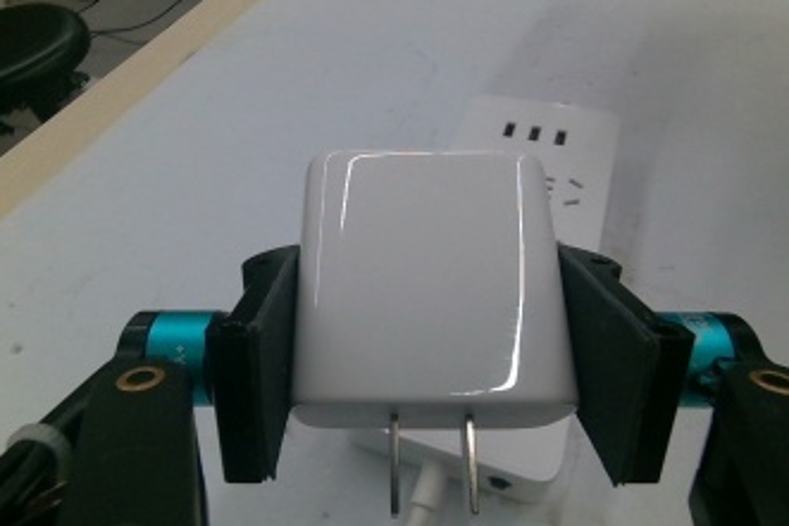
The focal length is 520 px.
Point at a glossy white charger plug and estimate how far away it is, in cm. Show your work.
Position in the image: (432, 348)
Edge pixels: (296, 333), (566, 333)
Apparent size = 566 - 296 = 270 px
Real size ≈ 4.7 cm
Depth = focal length × real size / apparent size = 520 × 4.7 / 270 = 9.1 cm
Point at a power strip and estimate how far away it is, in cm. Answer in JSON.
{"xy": [558, 132], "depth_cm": 28.6}
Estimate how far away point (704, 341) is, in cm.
7.8
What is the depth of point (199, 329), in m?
0.084
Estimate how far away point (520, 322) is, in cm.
8.9
